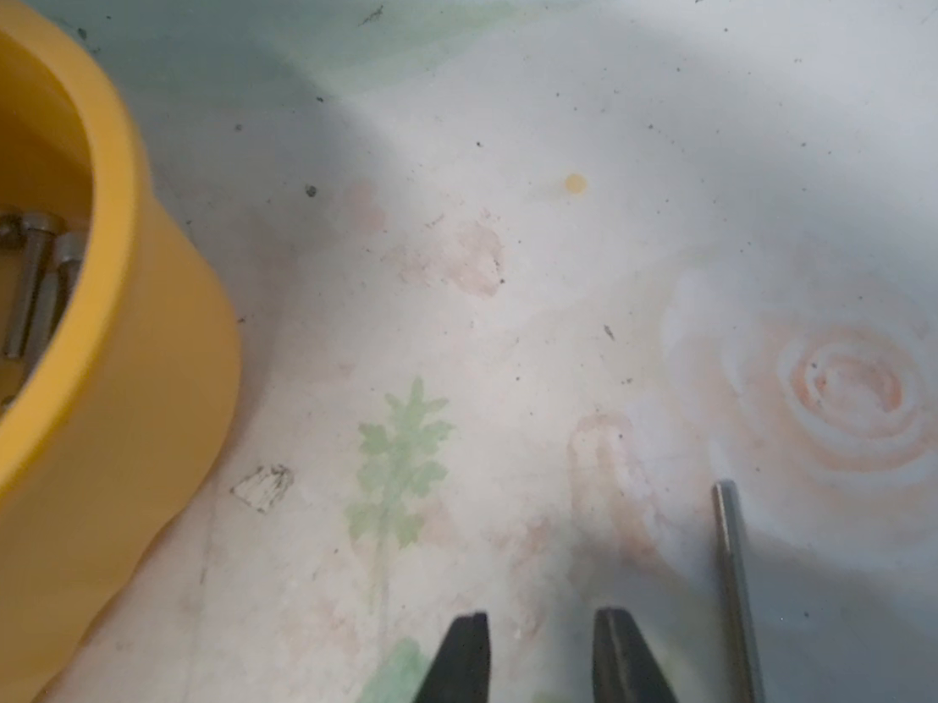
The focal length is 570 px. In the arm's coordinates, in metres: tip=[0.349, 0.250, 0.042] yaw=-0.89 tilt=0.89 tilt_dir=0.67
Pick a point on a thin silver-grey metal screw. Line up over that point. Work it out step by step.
Thin silver-grey metal screw: pixel (742, 623)
Where the gripper would land: (525, 622)
Error right in the picture ≈ 0.047 m
Error up in the picture ≈ 0.001 m
Picture right, in the arm's axes = (cos(yaw), sin(yaw)) = (cos(-0.89), sin(-0.89)) = (0.629, -0.777)
Picture up, in the arm's axes = (-sin(yaw), cos(yaw)) = (0.777, 0.629)
Move = error right × picture right + error up × picture up = 0.047 × (0.629, -0.777) + 0.001 × (0.777, 0.629) = (0.030, -0.036) m
Goal = tip + move = (0.349, 0.250) + (0.030, -0.036) = (0.379, 0.214) m
Distance to move = √(0.030² + (-0.036)²) = 0.047 m
Lined up before the move (within 0.02 m)? 0.047 ≥ 0.02, so no
